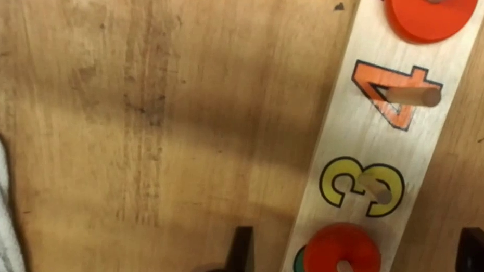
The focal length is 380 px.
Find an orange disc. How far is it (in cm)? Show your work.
Location: (340, 243)
Edges: (304, 260), (380, 260)
Apparent size = 380 - 304 = 76 px
Real size ≈ 3.7 cm
Distance from the camera = focal length * real size / apparent size = 380 * 3.7 / 76 = 18.5 cm
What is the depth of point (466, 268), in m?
0.152
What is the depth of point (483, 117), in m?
0.187
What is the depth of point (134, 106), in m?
0.182
